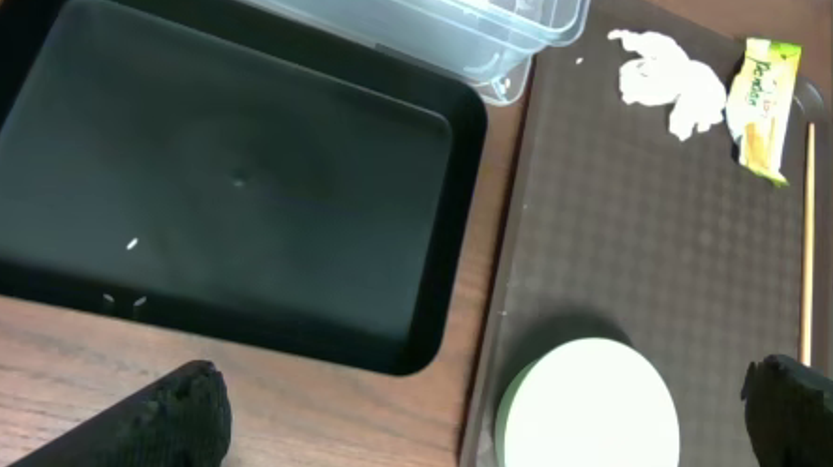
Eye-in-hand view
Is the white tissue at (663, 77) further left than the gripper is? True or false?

false

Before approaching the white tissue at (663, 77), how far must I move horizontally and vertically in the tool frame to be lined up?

right by 14.6cm, down by 7.5cm

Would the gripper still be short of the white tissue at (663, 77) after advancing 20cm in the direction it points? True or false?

true

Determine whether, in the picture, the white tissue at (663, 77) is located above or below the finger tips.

above

